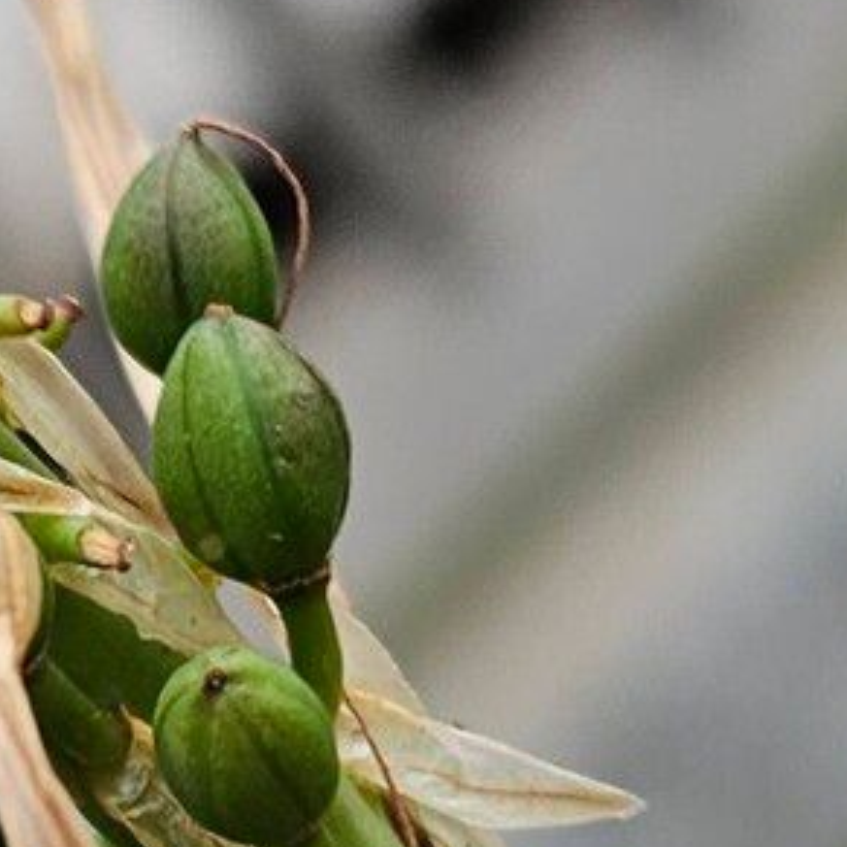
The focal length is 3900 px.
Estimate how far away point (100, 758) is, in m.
0.181
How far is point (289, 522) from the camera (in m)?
0.179
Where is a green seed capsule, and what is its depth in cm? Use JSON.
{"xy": [251, 455], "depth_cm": 17.7}
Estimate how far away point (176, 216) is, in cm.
18.7
